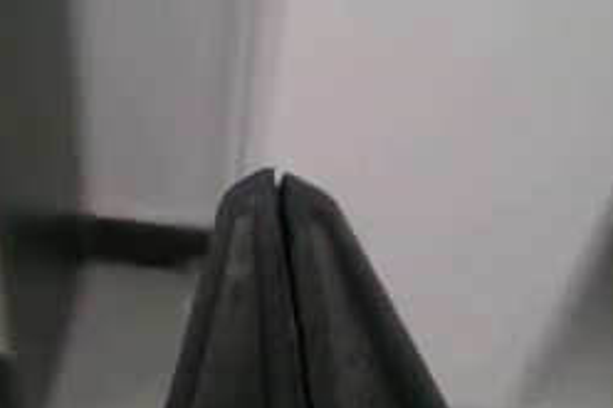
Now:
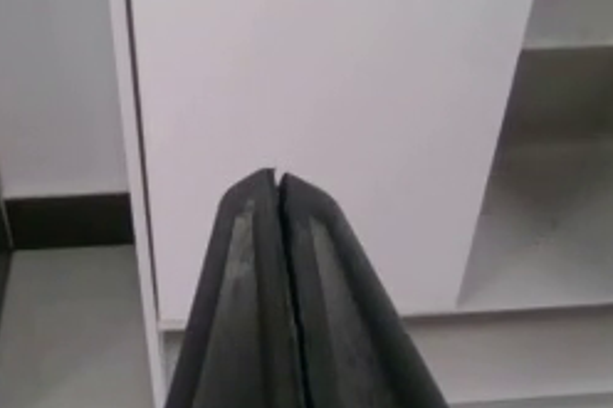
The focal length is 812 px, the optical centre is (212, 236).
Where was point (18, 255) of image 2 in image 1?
[91, 265]
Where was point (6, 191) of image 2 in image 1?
[92, 209]
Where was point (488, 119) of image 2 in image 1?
[566, 277]
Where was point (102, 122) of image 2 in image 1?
[193, 159]
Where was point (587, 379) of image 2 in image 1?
out of view
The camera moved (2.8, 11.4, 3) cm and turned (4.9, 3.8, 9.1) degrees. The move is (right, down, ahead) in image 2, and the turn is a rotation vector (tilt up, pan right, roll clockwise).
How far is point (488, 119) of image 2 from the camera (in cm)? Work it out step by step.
In image 1: (566, 277)
Lens distortion: small
Corrected for the turn = (566, 277) rotated by (-4.9, -3.8, -9.1) degrees = (513, 293)
Parallax in y = 293 - 119 = 174 px
Pixels from centre = 293 - 236 = 57 px
Depth = (focal length * move down - pixels from centre * move ahead) / parallax = (812 * 11.4 - 57 * 3) / 174 = (9256.8 - 171) / 174 = 9085.8 / 174 = 52.2 cm
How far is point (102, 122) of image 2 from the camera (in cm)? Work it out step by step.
In image 1: (193, 159)
Lens distortion: small
Corrected for the turn = (193, 159) rotated by (-4.9, -3.8, -9.1) degrees = (133, 236)
Parallax in y = 236 - 122 = 114 px
Pixels from centre = 236 - 236 = 0 px
Depth = (focal length * move down - pixels from centre * move ahead) / parallax = (812 * 11.4 - 0 * 3) / 114 = (9256.8 - 0) / 114 = 9256.8 / 114 = 81.2 cm
